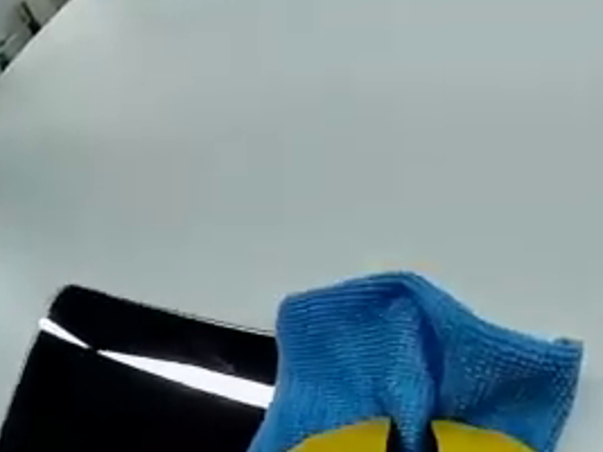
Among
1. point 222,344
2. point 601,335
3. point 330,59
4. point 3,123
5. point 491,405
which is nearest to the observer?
point 491,405

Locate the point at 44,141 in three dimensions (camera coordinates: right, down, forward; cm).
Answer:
(-23.6, -7.2, 38.0)

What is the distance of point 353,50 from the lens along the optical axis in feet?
0.847

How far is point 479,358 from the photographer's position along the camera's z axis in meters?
0.098

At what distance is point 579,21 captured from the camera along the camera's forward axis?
0.204 meters

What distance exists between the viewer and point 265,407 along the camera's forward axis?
15.1cm

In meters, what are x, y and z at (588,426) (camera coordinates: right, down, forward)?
(0.079, 0.059, 0.108)

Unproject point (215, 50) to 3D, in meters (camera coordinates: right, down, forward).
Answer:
(-0.067, -0.127, 0.331)

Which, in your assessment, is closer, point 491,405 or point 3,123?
point 491,405

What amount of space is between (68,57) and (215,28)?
0.271 metres

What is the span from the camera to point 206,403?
161mm

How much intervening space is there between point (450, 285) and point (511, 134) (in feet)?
0.241

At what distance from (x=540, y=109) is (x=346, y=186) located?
0.091 m

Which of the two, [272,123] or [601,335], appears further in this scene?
[272,123]

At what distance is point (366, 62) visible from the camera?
0.810 ft

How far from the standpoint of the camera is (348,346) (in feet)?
0.393

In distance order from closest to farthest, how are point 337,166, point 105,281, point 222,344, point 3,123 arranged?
1. point 222,344
2. point 337,166
3. point 105,281
4. point 3,123

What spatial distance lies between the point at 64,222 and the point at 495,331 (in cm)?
27.0

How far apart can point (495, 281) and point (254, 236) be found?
0.336 ft

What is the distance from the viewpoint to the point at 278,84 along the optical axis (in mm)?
267

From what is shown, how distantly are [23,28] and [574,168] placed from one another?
525.4 centimetres

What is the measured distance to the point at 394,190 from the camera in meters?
0.187
